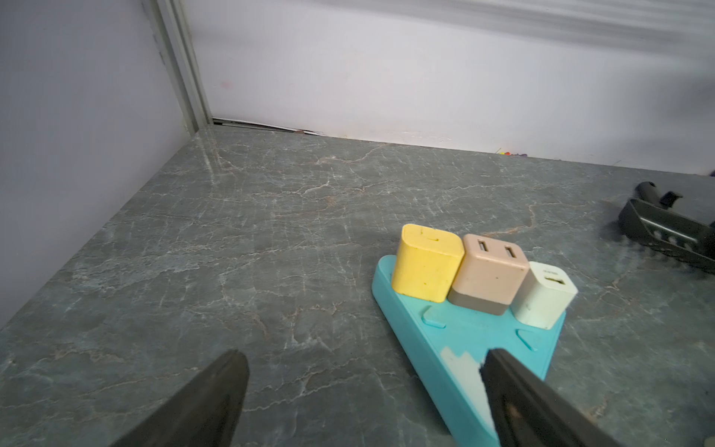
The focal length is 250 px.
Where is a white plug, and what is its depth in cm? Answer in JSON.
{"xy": [547, 292], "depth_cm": 16.3}
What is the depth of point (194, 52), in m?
0.37
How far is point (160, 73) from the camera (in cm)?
34.8
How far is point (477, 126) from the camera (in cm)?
43.7
